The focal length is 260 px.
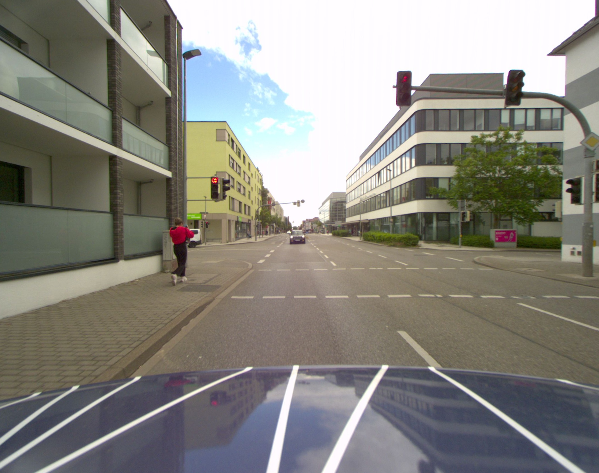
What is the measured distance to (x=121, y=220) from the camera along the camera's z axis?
6.93m

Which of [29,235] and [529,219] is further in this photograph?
[529,219]

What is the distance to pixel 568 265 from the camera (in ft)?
36.8

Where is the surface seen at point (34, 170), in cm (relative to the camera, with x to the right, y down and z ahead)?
(-640, -158, 628)

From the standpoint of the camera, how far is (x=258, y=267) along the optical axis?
465 inches

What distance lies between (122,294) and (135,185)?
5446 mm

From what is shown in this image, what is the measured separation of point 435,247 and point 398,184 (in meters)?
10.6

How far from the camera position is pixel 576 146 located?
429 inches

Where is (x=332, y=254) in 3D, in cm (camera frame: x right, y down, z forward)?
(224, 121, 1834)

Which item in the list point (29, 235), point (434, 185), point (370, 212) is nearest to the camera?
point (29, 235)

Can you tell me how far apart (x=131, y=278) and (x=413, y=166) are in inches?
1181

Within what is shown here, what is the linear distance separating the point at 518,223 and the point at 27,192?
3075cm

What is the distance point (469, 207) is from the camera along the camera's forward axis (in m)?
28.3

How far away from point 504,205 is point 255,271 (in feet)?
76.4

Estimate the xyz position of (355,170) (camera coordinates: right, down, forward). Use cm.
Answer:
(1249, -1459, 5867)

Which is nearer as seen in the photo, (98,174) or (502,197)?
(98,174)

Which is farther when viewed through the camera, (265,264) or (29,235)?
(265,264)

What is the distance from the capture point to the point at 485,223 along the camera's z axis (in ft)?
103

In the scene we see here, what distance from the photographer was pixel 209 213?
3249cm

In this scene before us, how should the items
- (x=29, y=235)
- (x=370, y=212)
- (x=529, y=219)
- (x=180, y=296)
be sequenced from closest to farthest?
(x=29, y=235), (x=180, y=296), (x=529, y=219), (x=370, y=212)

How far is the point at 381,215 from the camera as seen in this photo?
133 feet

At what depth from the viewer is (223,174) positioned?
34863 mm

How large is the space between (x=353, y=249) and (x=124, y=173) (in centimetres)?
1784
